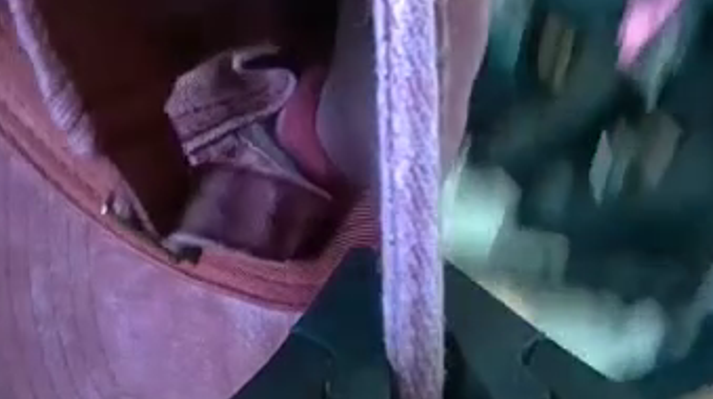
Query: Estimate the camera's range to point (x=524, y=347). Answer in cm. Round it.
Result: 7cm
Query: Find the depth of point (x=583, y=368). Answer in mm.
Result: 71mm
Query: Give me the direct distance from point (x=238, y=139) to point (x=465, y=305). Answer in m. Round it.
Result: 0.08m
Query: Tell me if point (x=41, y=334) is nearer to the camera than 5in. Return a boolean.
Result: false
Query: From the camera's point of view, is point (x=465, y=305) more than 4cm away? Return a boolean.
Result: true
